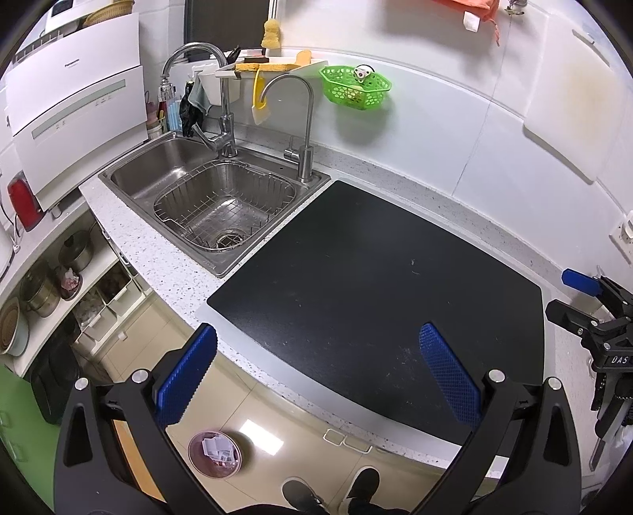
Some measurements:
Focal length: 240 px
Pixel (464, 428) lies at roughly 248 mm from the camera.
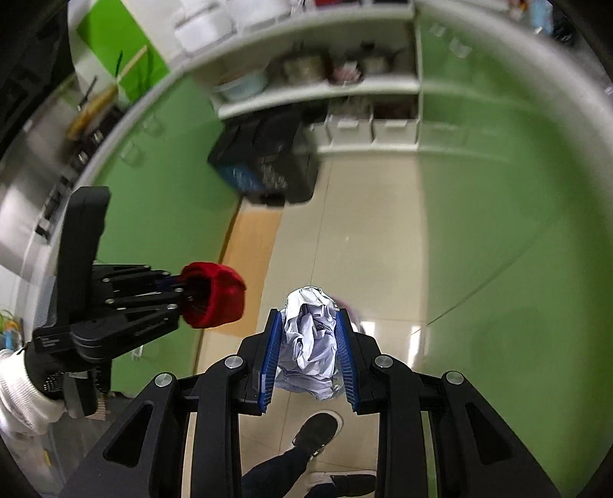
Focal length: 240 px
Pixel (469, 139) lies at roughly 306 mm from the camera.
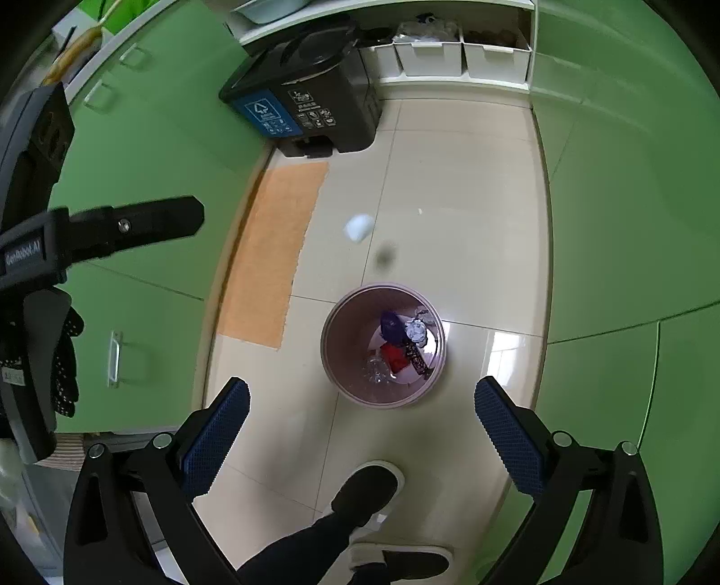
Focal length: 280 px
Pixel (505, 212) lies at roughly 620 mm from the camera.
